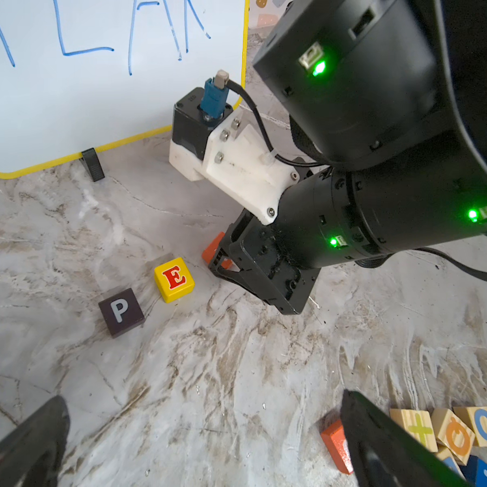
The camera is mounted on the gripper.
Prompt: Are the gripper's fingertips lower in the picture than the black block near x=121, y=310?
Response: Yes

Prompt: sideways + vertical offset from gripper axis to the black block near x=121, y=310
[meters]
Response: Left: 0.073 m / down: 0.057 m

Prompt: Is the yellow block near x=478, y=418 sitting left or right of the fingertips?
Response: Right

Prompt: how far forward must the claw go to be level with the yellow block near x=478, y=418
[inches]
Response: Approximately 3.9 in

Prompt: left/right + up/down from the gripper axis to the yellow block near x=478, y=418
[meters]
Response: Right: 0.252 m / down: 0.155 m

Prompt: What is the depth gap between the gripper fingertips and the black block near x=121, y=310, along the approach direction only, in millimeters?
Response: Approximately 124 mm

